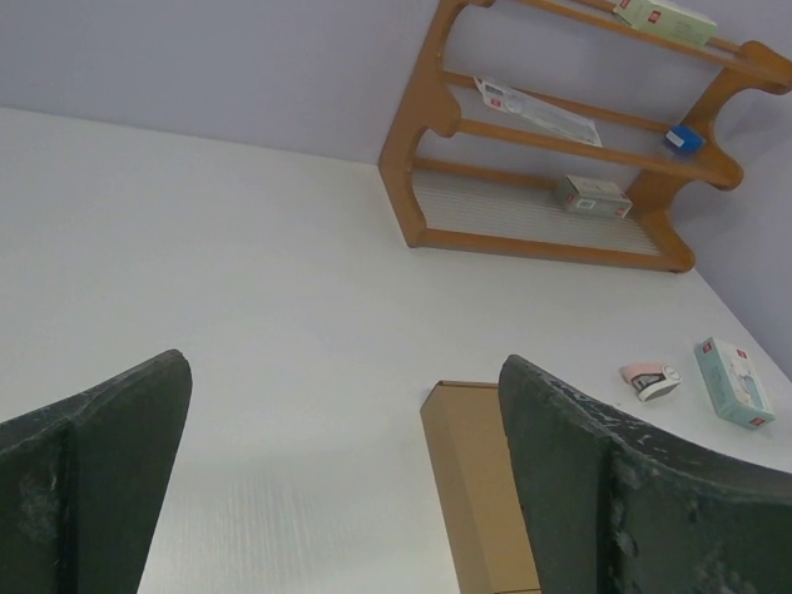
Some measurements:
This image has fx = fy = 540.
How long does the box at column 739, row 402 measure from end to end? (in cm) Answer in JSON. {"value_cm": 11.9}
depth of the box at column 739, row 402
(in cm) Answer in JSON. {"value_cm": 64.2}
